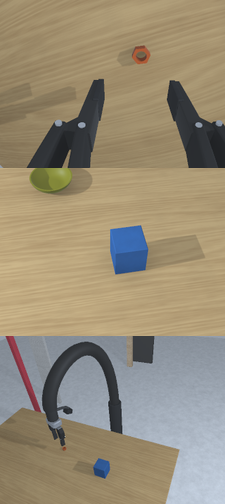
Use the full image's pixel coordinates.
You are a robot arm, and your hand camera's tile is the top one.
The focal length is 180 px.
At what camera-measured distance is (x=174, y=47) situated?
0.659ft

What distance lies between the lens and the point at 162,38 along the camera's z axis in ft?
0.645

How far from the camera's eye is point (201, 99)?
0.238 metres

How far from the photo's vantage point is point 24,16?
199 millimetres

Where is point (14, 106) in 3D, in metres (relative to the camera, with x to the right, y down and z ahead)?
(-0.181, 0.048, 0.289)

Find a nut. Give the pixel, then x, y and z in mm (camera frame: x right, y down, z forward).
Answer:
(141, 59), at (35, -29, 208)

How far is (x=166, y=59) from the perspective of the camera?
0.690ft

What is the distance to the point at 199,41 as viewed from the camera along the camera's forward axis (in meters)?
0.193

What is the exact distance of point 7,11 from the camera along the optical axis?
0.197 meters

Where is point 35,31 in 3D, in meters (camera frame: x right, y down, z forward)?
(-0.102, -0.066, 0.209)

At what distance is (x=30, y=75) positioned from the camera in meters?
0.247
